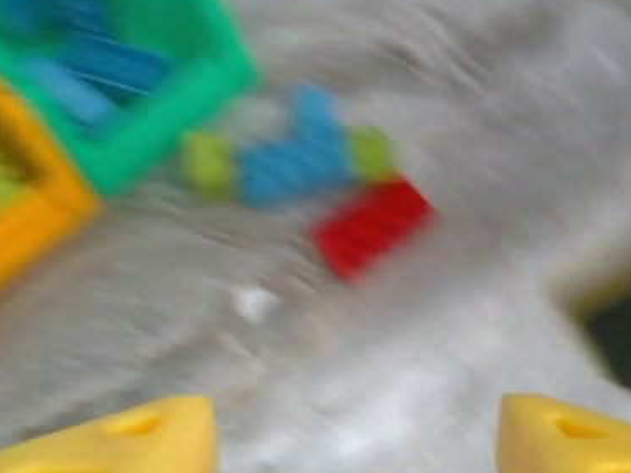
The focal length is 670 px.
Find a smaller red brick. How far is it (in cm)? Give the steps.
Location: (385, 215)
Opposite edges: (326, 259), (417, 191)
Apparent size = sqrt((417 - 326)^2 + (259 - 191)^2) = 114 px
Physical size ≈ 6.7 cm
Distance from the camera = focal length * physical size / apparent size = 670 * 6.7 / 114 = 39.4 cm
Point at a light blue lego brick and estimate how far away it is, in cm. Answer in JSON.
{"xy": [90, 108], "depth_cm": 37.8}
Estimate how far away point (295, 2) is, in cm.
47.9
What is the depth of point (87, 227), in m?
0.38
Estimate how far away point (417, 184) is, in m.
0.42
